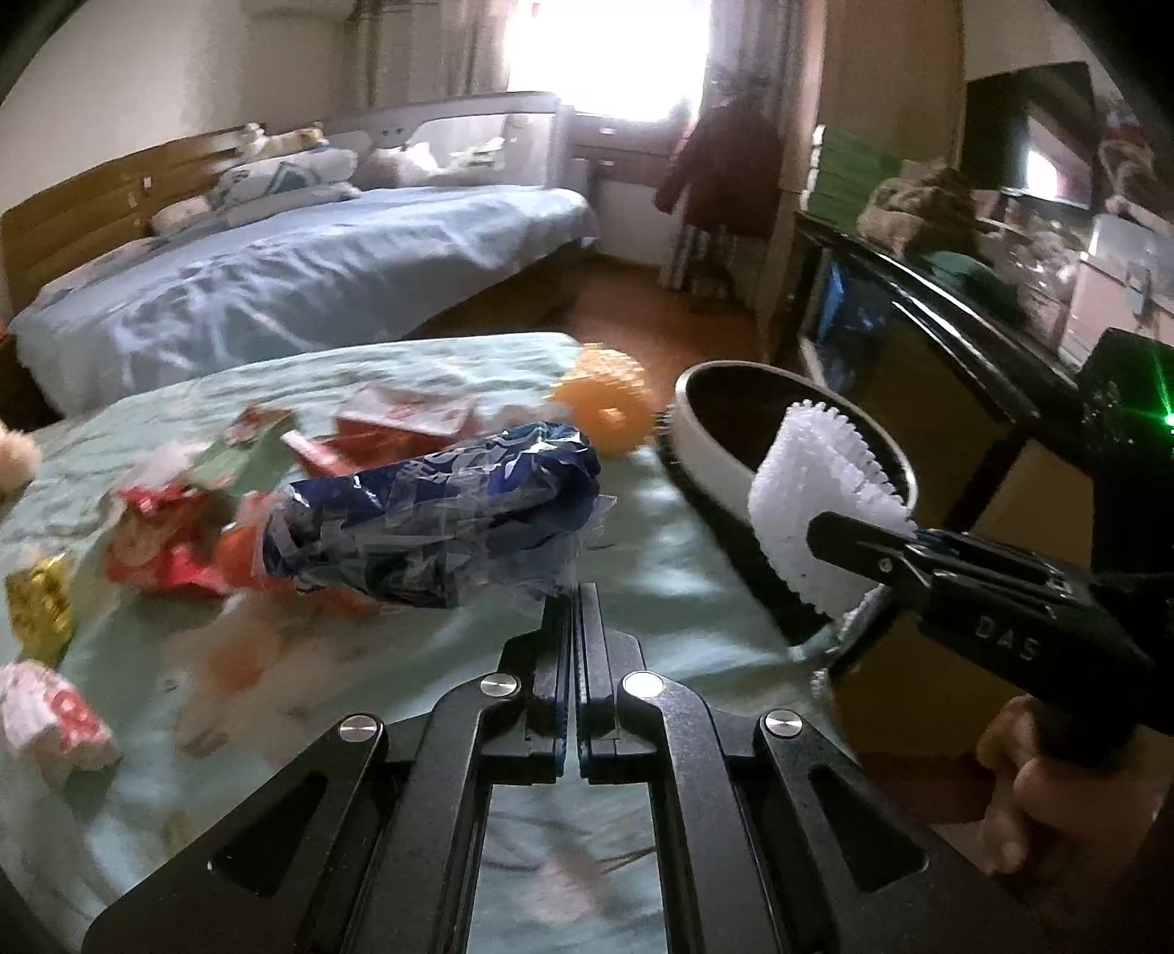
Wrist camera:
Operator: What gripper opening do I need for the blue crinkled wrapper? Reply in plain English.
Robot: Something like 1.6 inches.
